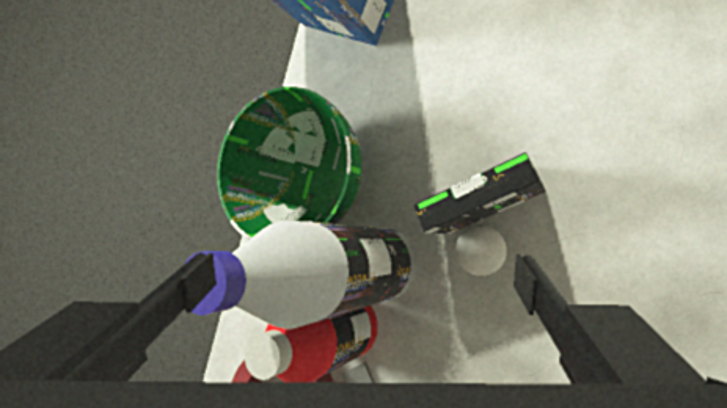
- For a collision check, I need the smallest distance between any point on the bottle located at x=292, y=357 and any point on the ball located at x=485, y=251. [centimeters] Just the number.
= 10
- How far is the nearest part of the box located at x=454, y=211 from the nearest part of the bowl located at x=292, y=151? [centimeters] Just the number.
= 6
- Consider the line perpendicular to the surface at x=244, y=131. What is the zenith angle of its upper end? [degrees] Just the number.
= 80
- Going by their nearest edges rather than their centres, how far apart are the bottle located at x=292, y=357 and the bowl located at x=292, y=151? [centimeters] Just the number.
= 5
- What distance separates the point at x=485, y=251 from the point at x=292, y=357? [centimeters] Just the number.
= 16
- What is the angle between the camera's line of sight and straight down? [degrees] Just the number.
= 28
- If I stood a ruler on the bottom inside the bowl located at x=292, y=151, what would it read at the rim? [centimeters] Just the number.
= 6
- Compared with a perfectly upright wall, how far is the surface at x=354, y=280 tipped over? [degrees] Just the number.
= 0
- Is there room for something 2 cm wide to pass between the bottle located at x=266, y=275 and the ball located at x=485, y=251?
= Yes.
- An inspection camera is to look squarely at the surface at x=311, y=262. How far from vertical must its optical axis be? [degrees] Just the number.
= 64
